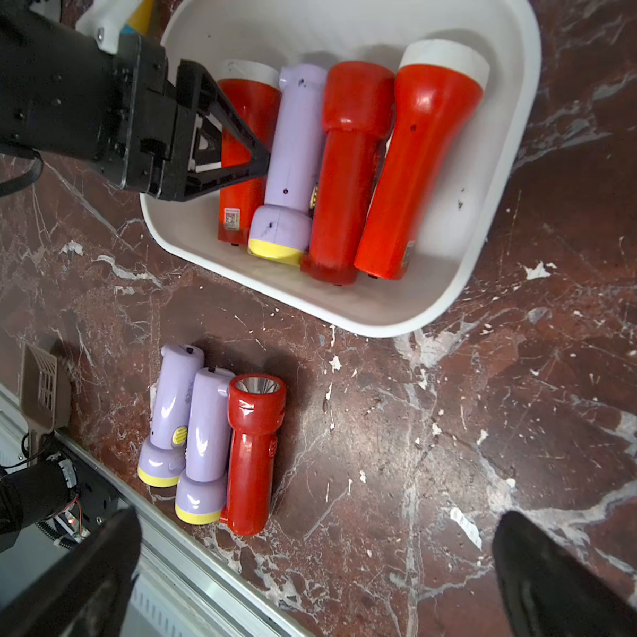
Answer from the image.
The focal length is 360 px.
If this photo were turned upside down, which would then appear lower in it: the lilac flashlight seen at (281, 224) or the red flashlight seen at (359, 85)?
the red flashlight
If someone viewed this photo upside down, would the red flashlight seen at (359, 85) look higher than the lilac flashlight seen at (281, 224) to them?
no
